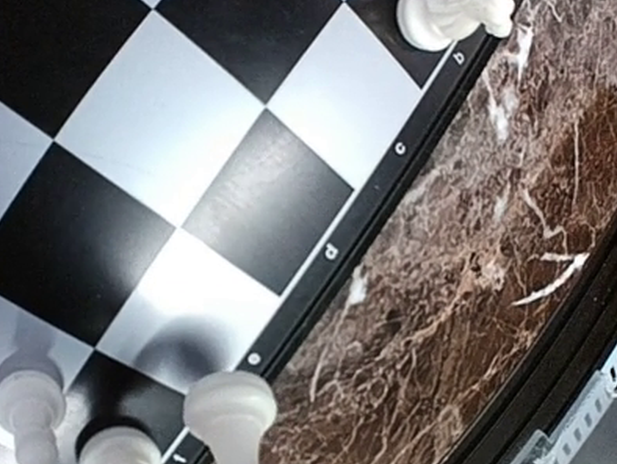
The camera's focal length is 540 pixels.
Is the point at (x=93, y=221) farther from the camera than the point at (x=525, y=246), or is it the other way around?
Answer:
the point at (x=525, y=246)
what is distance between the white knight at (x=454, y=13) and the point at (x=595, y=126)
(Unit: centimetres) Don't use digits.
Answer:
fourteen centimetres
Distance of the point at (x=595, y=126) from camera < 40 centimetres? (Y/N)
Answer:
Y
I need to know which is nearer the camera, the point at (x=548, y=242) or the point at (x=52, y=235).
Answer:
the point at (x=52, y=235)
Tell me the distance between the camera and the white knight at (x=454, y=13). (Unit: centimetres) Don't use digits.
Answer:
eleven centimetres
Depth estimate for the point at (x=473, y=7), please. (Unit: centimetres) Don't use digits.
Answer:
eleven centimetres
